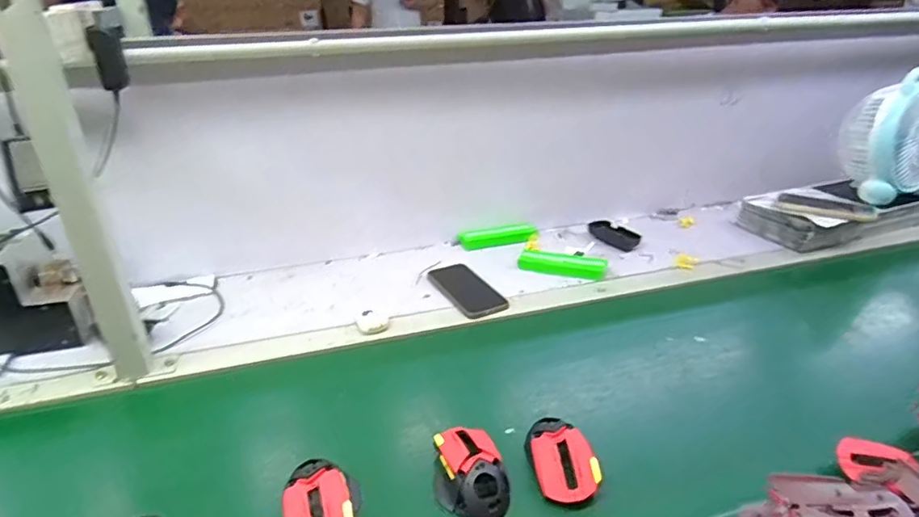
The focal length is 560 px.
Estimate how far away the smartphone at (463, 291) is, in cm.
94.1
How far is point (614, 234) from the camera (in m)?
1.12
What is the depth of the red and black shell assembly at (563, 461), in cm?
61.4
